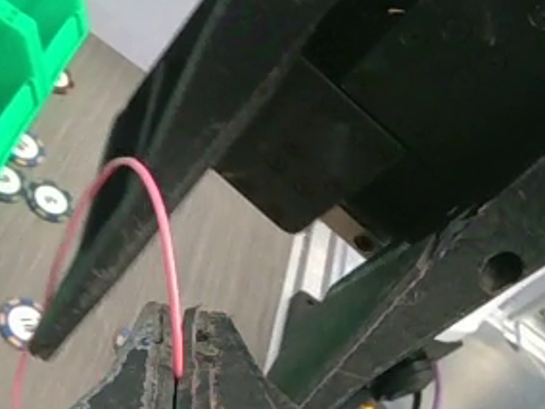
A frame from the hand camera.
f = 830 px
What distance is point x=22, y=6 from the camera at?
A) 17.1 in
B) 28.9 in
B) 28.9 in

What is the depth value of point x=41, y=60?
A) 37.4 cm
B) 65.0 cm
B) 65.0 cm

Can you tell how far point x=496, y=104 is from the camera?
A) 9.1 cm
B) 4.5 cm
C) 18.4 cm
C) 18.4 cm

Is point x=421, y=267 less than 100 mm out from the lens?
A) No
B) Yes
A) No

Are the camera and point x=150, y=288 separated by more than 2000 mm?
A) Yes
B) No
B) No

